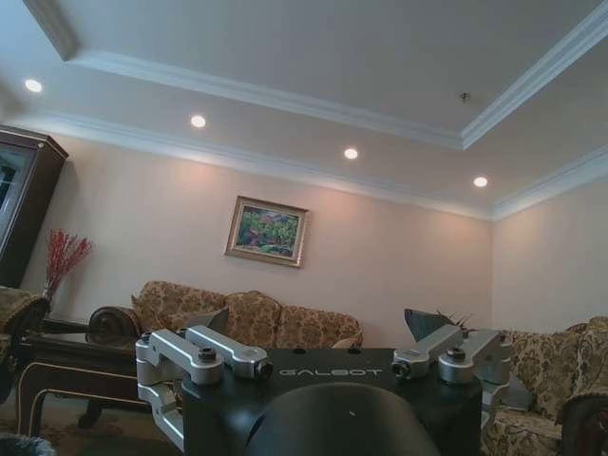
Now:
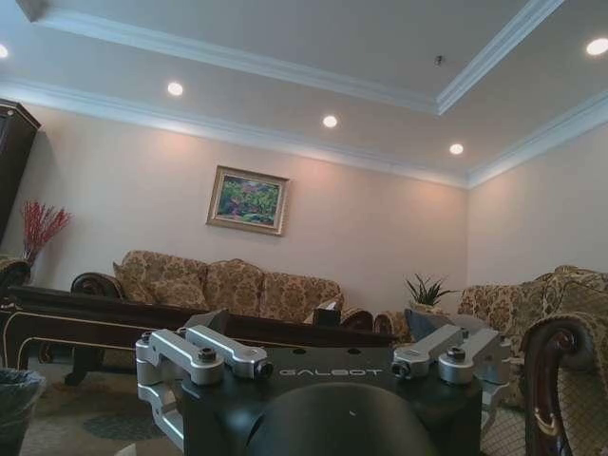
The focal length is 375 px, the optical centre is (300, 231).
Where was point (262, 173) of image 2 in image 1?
[282, 203]
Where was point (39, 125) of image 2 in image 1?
[67, 156]
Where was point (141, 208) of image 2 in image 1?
[161, 238]
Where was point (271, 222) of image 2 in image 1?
[289, 254]
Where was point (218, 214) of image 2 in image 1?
[236, 244]
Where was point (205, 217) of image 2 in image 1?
[224, 247]
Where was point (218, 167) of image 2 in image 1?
[239, 197]
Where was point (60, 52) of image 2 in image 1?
[90, 88]
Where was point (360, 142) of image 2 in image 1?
[381, 173]
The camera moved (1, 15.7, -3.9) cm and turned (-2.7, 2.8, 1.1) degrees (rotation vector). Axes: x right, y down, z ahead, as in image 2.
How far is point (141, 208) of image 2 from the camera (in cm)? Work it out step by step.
In image 1: (161, 238)
Lens distortion: small
Without the rotation = (161, 238) rotated by (2.7, -2.8, -1.1) degrees = (140, 223)
Disparity in y = 223 - 208 = 15 px
Pixels from centre = 223 - 231 = -8 px
Depth = (focal length * move down - pixels from centre * move ahead) / disparity = (375 * 15.7 - (-8) * (-3.9)) / 15 = (5887.5 - 31.2) / 15 = 5856.3 / 15 = 390.4 cm
